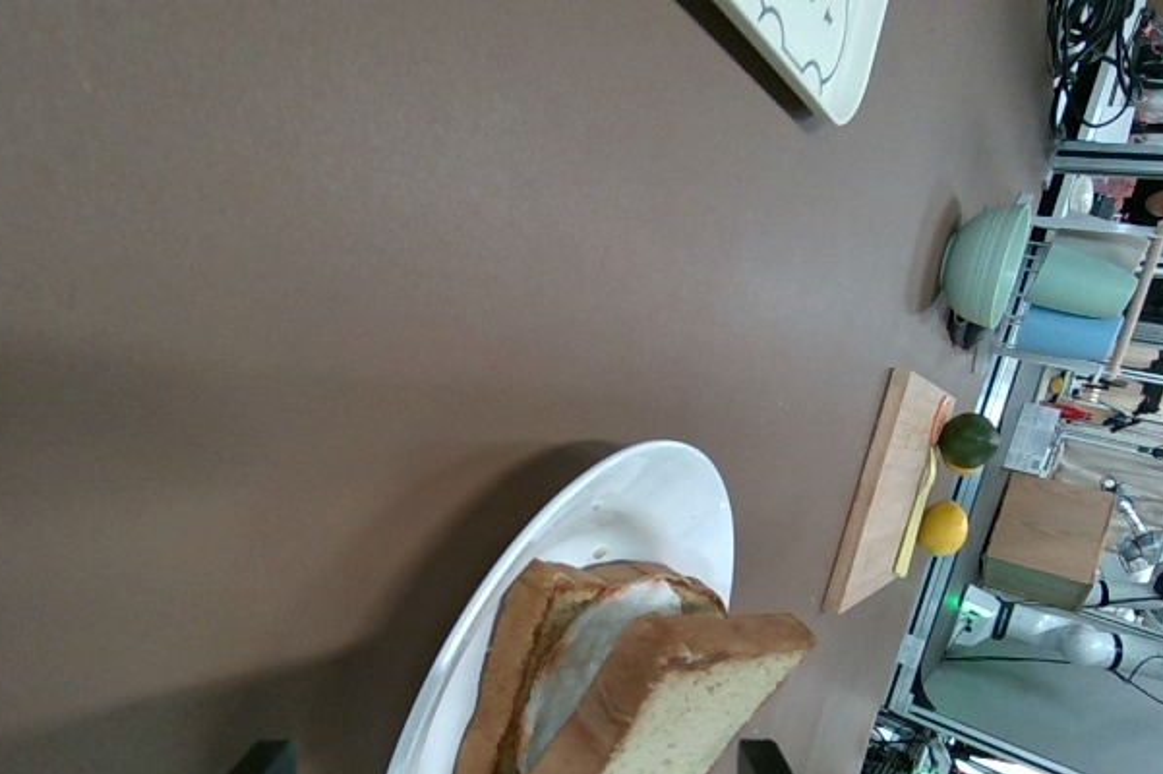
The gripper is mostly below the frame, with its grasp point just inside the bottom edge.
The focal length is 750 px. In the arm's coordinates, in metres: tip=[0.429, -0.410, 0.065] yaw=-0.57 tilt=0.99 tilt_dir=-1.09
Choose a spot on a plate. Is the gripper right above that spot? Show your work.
Plate: pixel (647, 504)
Going straight down, the gripper lands at: (427, 699)
Error right in the image ≈ 0.128 m
Error up in the image ≈ -0.016 m, ignoring height (the point only appears above the landing spot because of the viewpoint)
Image right, in the arm's axes = (cos(yaw), sin(yaw)) = (cos(-0.57), sin(-0.57)) = (0.842, -0.540)
Image up, in the arm's axes = (-sin(yaw), cos(yaw)) = (0.540, 0.842)
Move = error right · image right + error up · image up = 0.128 · (0.842, -0.540) + (-0.016) · (0.540, 0.842) = (0.099, -0.083) m
New position = tip + move = (0.429, -0.410) + (0.099, -0.083) = (0.528, -0.493) m
Distance to move = √(0.099² + (-0.083)²) = 0.129 m
Lined up (within 0.02 m)? 0.129 ≥ 0.02, so no
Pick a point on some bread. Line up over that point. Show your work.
Bread: pixel (685, 678)
Going straight down, the gripper lands at: (427, 699)
Error right in the image ≈ 0.067 m
Error up in the image ≈ -0.026 m, ignoring height (the point only appears above the landing spot because of the viewpoint)
Image right, in the arm's axes = (cos(yaw), sin(yaw)) = (cos(-0.57), sin(-0.57)) = (0.842, -0.540)
Image up, in the arm's axes = (-sin(yaw), cos(yaw)) = (0.540, 0.842)
Move = error right · image right + error up · image up = 0.067 · (0.842, -0.540) + (-0.026) · (0.540, 0.842) = (0.042, -0.058) m
New position = tip + move = (0.429, -0.410) + (0.042, -0.058) = (0.471, -0.468) m
Distance to move = √(0.042² + (-0.058)²) = 0.072 m
Lined up before the move (within 0.02 m)? 0.072 ≥ 0.02, so no
